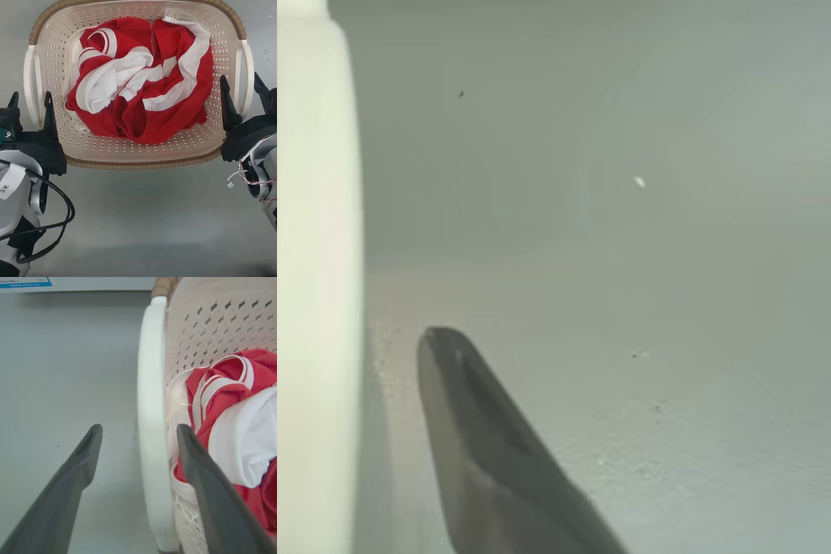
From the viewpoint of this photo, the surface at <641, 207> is two hundred fifty-three millimetres away.
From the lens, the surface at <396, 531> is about two hundred six millimetres away.
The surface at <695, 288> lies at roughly two hundred forty-seven millimetres from the camera.
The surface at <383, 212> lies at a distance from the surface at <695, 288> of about ninety-four millimetres.
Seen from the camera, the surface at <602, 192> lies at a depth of two hundred fifty-three millimetres.
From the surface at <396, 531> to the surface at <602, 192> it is one hundred twenty millimetres.
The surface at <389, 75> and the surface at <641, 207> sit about ninety-one millimetres from each other.
